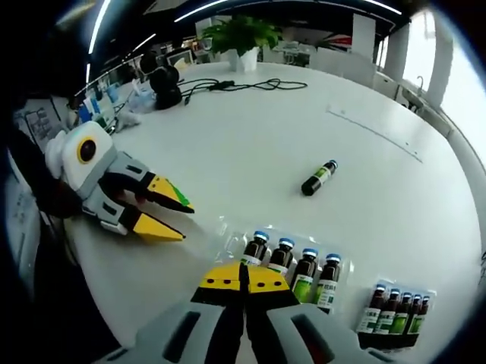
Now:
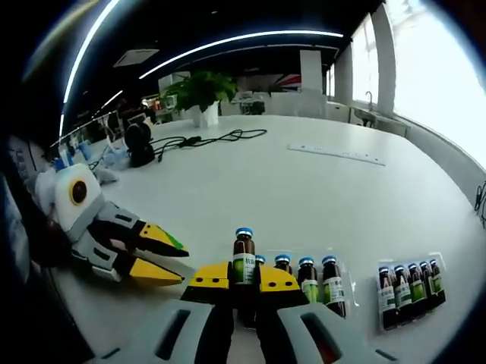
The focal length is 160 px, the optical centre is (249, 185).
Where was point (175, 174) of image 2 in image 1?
[199, 119]
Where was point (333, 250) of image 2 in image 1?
[342, 245]
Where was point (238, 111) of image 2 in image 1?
[280, 60]
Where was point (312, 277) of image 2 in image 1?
[309, 273]
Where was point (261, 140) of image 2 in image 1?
[299, 95]
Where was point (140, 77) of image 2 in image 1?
[175, 21]
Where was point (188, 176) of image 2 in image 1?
[213, 123]
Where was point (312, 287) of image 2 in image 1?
[306, 284]
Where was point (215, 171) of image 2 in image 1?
[242, 121]
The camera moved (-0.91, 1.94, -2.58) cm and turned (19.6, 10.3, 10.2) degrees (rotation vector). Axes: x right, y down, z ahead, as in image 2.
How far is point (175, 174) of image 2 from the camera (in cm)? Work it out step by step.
Match in image 1: (199, 119)
Lens distortion: too large to triangulate
Depth ≈ 35.7 cm
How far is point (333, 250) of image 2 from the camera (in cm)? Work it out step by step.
Match in image 1: (342, 245)
Lens distortion: too large to triangulate
Depth ≈ 15.9 cm
